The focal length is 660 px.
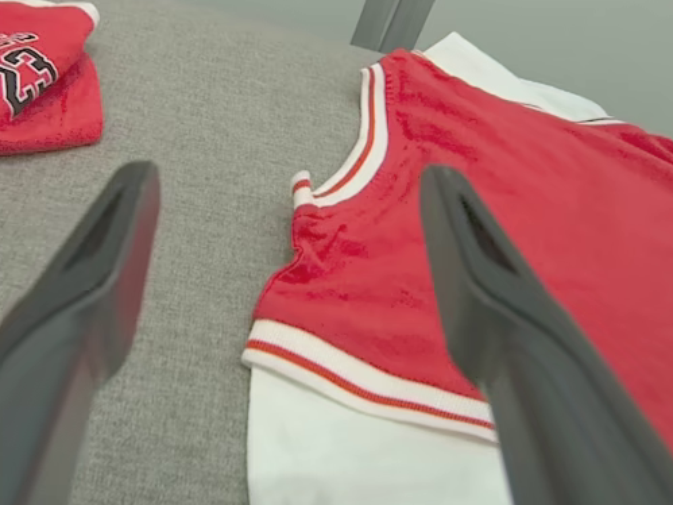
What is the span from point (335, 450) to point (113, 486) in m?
0.07

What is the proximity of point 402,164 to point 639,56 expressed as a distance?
1.980 ft

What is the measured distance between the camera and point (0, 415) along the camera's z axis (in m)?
0.07

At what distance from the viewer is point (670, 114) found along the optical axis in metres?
0.86

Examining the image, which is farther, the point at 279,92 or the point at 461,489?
the point at 279,92

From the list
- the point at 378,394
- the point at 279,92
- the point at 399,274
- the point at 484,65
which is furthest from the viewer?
the point at 484,65

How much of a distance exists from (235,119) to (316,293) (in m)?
0.12

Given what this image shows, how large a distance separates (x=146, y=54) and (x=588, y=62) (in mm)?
629

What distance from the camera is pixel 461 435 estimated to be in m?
0.23

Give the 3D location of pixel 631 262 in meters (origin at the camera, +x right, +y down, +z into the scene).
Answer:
(0.128, 0.003, 0.306)

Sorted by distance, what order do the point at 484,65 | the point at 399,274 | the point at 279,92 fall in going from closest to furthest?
the point at 399,274, the point at 279,92, the point at 484,65

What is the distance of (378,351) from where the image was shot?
235 mm

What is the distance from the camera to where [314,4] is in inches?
28.48

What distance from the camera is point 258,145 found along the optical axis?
0.31 m

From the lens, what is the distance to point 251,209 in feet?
0.90

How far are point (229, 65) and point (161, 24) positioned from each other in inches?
2.28

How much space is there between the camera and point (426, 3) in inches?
28.97

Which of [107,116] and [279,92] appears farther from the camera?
[279,92]

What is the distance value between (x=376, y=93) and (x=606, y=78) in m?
0.56

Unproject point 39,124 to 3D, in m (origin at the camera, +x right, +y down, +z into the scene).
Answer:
(-0.123, -0.052, 0.258)

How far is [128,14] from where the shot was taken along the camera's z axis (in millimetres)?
376

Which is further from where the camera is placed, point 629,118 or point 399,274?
point 629,118

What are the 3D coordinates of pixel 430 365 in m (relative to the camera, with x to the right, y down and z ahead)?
(0.032, 0.038, 0.239)
